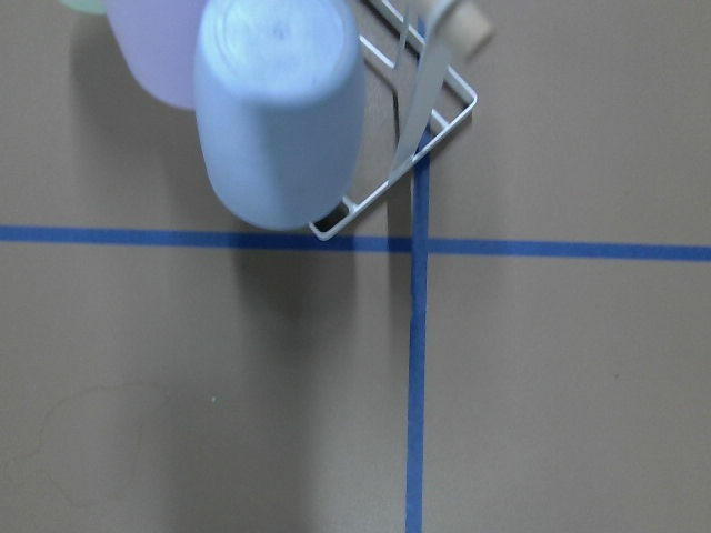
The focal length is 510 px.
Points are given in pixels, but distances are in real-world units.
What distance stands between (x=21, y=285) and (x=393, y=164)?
0.246 m

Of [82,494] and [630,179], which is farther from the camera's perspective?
[630,179]

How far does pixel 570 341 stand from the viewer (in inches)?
12.78

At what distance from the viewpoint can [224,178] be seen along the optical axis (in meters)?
0.222

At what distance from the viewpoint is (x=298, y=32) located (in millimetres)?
172

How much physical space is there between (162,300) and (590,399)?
27.6 cm

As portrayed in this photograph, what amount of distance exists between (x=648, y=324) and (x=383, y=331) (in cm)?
16.9

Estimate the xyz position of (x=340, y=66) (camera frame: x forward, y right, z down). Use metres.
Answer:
(0.172, -0.005, -0.067)

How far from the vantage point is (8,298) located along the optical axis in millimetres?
320

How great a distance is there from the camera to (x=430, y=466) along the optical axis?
0.316 m

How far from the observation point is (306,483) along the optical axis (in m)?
0.314

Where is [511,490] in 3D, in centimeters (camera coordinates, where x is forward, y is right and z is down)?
(31.6, 9.6, 13.9)

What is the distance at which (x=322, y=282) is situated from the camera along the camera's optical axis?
32.5cm

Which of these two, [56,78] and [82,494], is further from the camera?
[56,78]

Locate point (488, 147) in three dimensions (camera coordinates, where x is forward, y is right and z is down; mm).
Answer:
(335, 87, -77)

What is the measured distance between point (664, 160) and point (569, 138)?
6.5cm

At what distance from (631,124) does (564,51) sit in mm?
66

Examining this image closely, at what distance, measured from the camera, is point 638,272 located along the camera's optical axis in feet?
1.081

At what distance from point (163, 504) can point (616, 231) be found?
33.1cm

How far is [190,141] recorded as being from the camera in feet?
1.085
